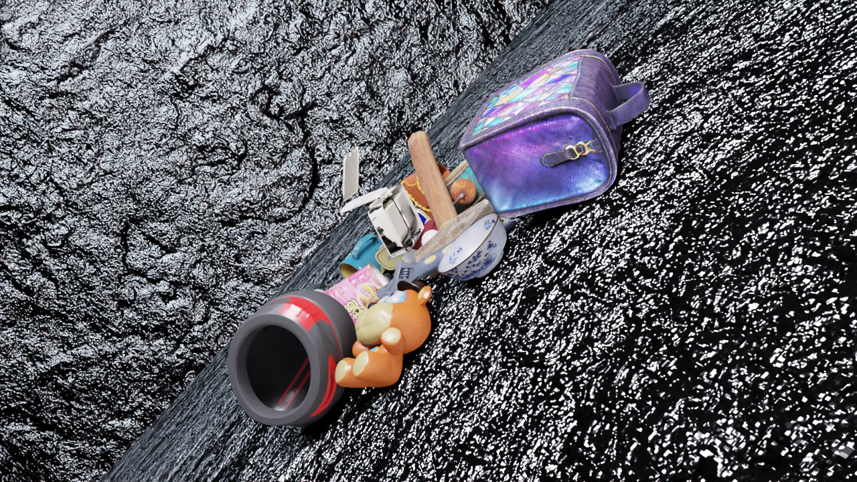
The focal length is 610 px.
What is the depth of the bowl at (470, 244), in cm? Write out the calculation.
Edge pixels: (441, 274), (501, 219)
Physical span ≈ 11.0 cm
Span in the image = √((501 − 441)² + (274 − 219)²) = 81 px
Distance from the camera = focal length × physical span / span in the image = 610 × 11.0 / 81 = 82.8 cm
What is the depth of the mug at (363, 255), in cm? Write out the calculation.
Edge pixels: (376, 235), (343, 277)
Physical span ≈ 11.7 cm
Span in the image = √((376 − 343)² + (277 − 235)²) = 53 px
Distance from the camera = focal length × physical span / span in the image = 610 × 11.7 / 53 = 134.7 cm
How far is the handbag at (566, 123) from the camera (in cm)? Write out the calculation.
Edge pixels: (477, 178), (645, 87)
Physical span ≈ 24.6 cm
Span in the image = √((645 − 477)² + (178 − 87)²) = 191 px
Distance from the camera = focal length × physical span / span in the image = 610 × 24.6 / 191 = 78.6 cm
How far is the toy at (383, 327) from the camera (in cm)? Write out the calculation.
Edge pixels: (420, 282), (348, 388)
Physical span ≈ 16.9 cm
Span in the image = √((420 − 348)² + (388 − 282)²) = 128 px
Distance from the camera = focal length × physical span / span in the image = 610 × 16.9 / 128 = 80.5 cm
